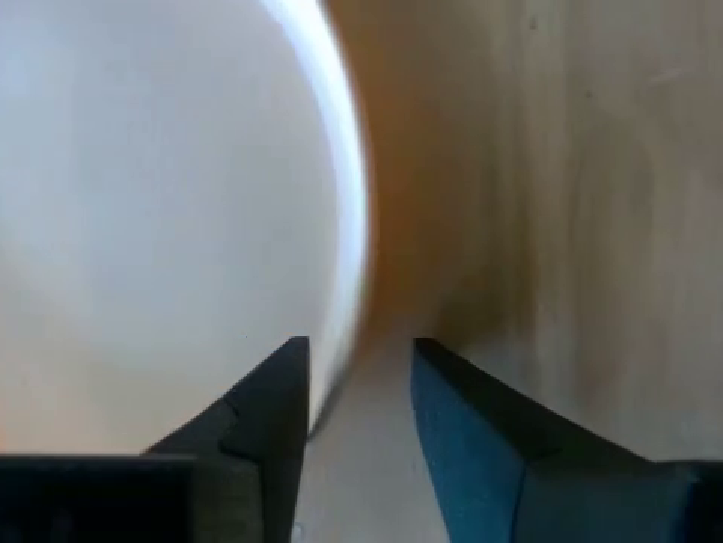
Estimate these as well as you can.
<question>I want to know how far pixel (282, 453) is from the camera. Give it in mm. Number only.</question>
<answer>70</answer>
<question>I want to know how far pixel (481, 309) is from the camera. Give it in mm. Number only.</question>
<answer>110</answer>
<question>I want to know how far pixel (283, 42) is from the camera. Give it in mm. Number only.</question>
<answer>111</answer>
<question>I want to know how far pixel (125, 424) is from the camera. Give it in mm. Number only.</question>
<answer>136</answer>
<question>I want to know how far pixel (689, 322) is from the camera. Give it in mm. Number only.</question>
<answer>100</answer>
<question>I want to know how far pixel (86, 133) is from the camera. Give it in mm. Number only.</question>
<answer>128</answer>
